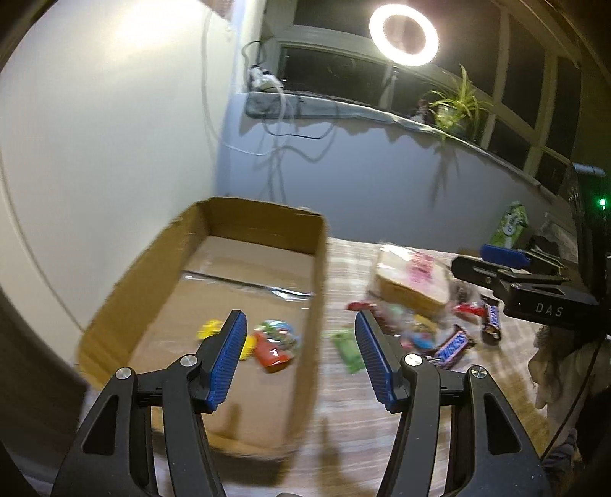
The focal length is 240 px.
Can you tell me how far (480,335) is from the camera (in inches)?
9.23

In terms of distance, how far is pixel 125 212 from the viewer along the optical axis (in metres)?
0.21

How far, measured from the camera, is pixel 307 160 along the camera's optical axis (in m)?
0.66

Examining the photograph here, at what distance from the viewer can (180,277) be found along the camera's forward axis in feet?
0.81

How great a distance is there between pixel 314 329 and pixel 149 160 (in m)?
0.29

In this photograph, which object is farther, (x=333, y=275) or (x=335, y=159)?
(x=335, y=159)

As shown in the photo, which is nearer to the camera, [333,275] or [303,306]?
[303,306]

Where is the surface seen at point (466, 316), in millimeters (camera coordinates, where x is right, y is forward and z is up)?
(231, 260, -87)

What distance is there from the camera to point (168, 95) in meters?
0.24

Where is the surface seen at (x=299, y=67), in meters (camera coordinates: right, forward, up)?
(-0.008, 1.041, 1.070)

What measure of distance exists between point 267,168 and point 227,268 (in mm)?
488

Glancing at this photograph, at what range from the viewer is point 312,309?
0.23m

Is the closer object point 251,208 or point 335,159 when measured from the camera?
point 251,208

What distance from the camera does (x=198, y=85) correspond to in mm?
322

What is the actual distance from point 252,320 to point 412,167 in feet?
2.28

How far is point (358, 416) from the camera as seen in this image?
159 millimetres

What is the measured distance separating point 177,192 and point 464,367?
494 millimetres
